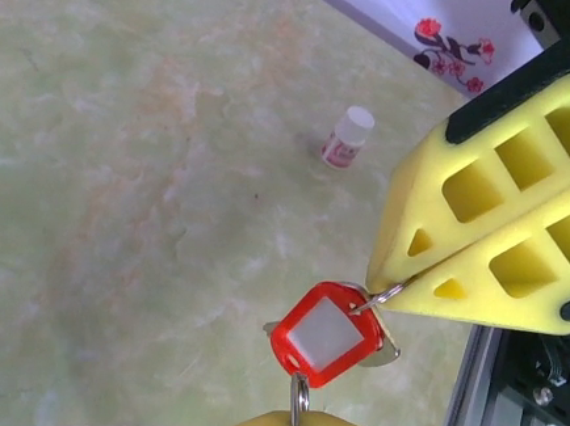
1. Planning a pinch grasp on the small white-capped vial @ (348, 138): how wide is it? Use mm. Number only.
28
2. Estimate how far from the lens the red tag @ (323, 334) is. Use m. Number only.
0.125
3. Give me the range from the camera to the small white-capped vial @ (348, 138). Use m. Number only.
0.428
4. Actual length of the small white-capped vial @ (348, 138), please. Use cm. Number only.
5.6
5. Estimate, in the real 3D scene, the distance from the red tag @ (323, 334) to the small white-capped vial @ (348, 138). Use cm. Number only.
32.6
